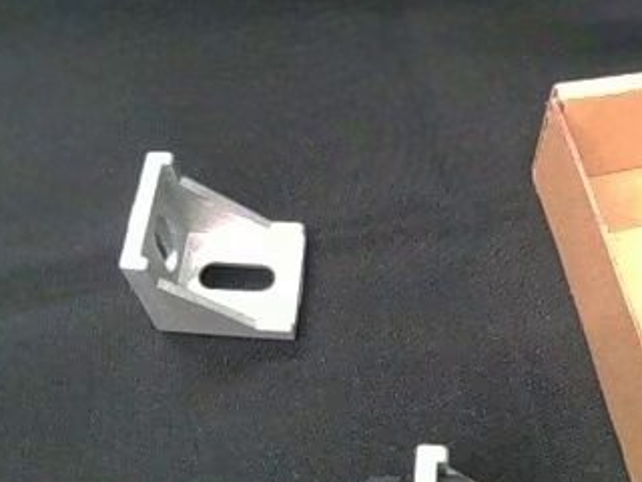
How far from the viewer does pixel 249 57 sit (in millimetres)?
281

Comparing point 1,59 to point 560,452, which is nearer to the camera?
point 560,452

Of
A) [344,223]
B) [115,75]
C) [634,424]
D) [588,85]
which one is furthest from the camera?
[115,75]

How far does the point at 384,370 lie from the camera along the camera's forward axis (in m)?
0.219

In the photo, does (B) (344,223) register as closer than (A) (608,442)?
No

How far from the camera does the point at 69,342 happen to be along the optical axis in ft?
0.749

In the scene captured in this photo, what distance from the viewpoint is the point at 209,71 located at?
27.9cm

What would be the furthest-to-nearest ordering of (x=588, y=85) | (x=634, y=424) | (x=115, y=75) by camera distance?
1. (x=115, y=75)
2. (x=588, y=85)
3. (x=634, y=424)

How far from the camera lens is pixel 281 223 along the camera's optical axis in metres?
0.235

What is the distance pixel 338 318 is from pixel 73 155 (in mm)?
106

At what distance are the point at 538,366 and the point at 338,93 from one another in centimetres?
11.5

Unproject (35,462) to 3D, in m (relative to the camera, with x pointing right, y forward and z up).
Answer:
(-0.075, 0.211, -0.058)

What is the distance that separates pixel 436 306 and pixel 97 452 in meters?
0.101

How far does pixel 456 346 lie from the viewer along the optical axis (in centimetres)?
22.2

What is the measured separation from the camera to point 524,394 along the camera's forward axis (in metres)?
0.213

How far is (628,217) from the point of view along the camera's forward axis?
24.0cm

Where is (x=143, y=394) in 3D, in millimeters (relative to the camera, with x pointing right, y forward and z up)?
(-48, 219, -42)

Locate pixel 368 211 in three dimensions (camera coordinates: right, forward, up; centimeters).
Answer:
(1.5, 24.6, 0.9)

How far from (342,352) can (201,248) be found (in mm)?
51

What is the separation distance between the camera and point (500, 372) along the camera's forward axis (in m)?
0.217

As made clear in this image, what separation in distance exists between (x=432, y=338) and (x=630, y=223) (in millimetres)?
73

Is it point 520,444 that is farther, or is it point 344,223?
point 344,223

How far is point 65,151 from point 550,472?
0.179 meters
